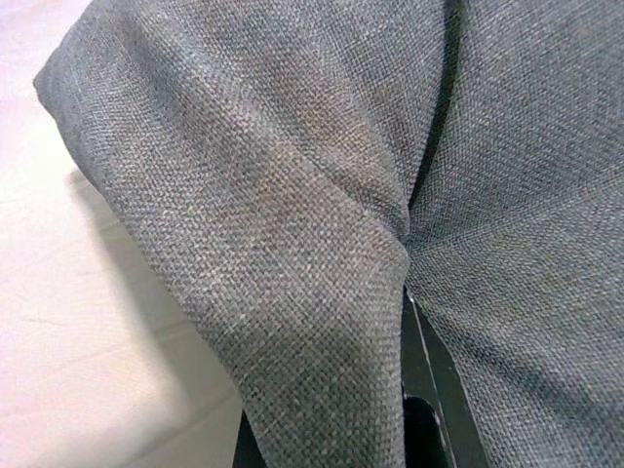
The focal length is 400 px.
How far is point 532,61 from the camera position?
0.252 ft

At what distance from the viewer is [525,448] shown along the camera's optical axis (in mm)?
69

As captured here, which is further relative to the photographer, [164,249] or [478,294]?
[478,294]

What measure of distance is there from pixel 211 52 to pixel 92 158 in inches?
1.32

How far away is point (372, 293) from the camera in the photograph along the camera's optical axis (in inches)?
2.41

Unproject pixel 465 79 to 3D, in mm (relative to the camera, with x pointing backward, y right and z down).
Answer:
(-79, 30, -31)

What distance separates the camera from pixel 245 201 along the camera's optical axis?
0.215 feet

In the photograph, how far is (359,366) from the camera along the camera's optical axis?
5.7cm

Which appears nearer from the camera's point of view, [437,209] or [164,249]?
[164,249]

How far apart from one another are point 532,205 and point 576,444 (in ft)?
0.156

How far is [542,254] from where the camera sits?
86mm

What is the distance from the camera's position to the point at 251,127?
68 mm

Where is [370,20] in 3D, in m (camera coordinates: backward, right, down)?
(-0.075, 0.010, -0.040)

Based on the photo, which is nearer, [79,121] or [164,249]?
[164,249]

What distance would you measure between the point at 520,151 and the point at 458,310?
0.036 m

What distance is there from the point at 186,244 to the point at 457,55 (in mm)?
64

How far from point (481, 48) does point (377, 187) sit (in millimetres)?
36

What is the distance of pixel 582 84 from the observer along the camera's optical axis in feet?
0.257

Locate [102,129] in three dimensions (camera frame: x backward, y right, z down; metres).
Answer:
(-0.084, -0.045, -0.022)

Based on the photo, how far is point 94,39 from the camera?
9.7 centimetres

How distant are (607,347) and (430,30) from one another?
0.069 metres
